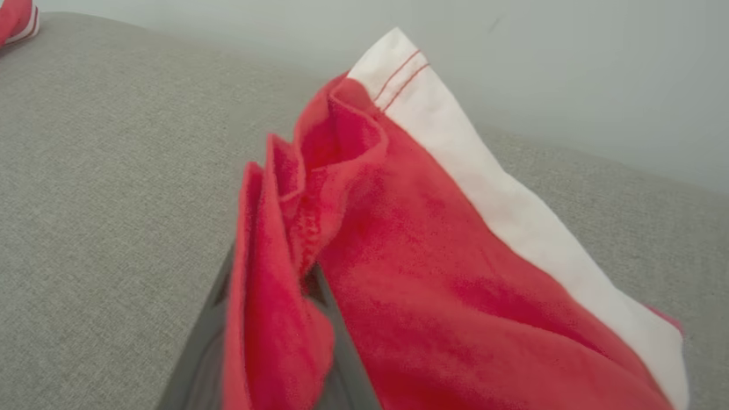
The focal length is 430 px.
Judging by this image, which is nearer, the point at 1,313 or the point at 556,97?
the point at 1,313

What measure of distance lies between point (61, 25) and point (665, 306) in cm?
52.7

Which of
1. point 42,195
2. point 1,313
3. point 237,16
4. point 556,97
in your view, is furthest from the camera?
point 237,16

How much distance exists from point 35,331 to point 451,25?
378mm

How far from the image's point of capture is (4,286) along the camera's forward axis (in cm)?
18.7

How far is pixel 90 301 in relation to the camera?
0.184 m

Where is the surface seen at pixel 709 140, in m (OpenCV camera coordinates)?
(0.257, -0.049, 0.367)

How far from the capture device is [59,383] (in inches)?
6.35

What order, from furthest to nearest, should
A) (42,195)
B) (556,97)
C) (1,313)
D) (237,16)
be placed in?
(237,16), (556,97), (42,195), (1,313)

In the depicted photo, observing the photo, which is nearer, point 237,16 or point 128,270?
point 128,270

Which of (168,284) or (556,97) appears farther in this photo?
(556,97)

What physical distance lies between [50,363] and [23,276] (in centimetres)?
5.5

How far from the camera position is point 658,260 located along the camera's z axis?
0.735 ft

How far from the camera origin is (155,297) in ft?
0.616

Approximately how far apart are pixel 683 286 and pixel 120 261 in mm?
261

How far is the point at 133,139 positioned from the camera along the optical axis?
0.853 feet

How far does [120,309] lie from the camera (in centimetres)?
18.3

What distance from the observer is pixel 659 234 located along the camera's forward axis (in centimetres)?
23.6

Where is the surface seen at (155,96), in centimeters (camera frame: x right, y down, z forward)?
(-15.3, -8.0, 29.4)

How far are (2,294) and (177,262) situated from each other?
9.0 centimetres

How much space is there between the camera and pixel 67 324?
177mm

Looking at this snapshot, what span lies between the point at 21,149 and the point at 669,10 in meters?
0.447

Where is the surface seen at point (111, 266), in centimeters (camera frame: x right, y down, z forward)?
(-12.6, 3.1, 19.7)
